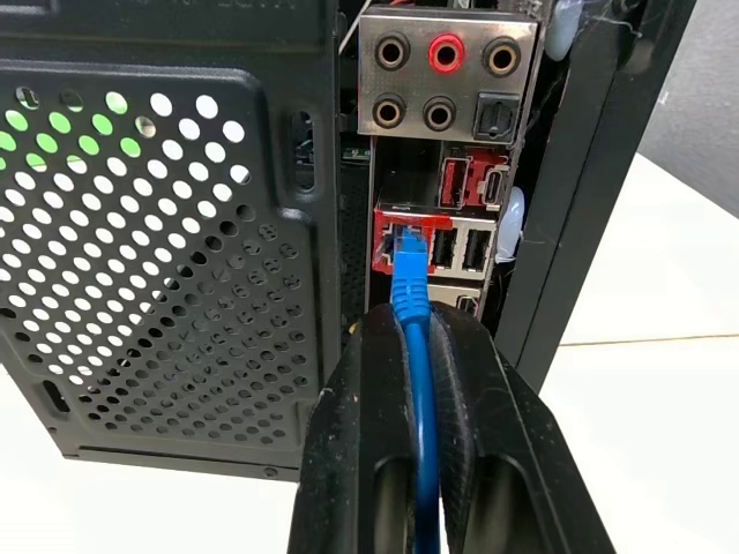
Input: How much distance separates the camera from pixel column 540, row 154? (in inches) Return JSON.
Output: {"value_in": 4.3}
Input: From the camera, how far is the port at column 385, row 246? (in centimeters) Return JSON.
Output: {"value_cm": 12.5}
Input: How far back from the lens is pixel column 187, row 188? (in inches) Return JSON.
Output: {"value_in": 4.5}
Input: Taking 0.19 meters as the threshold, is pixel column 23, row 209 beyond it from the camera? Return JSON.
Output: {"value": false}
